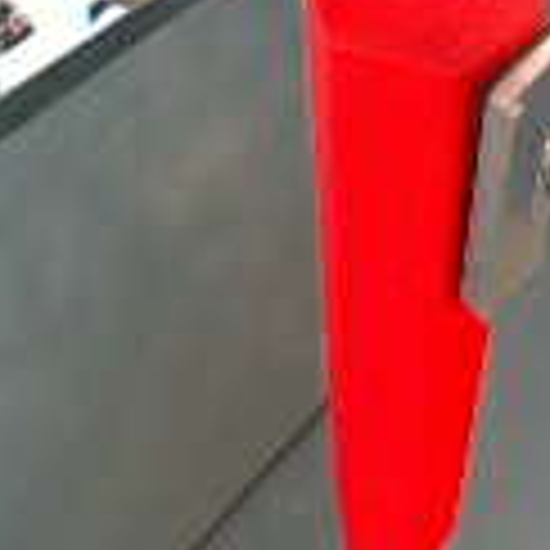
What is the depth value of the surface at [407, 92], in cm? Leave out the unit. 12
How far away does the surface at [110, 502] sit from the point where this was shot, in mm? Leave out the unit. 418
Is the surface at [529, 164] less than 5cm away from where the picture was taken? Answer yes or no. no
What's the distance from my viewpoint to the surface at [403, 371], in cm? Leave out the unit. 16
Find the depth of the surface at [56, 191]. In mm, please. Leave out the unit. 414
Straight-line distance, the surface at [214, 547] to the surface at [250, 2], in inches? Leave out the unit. 10
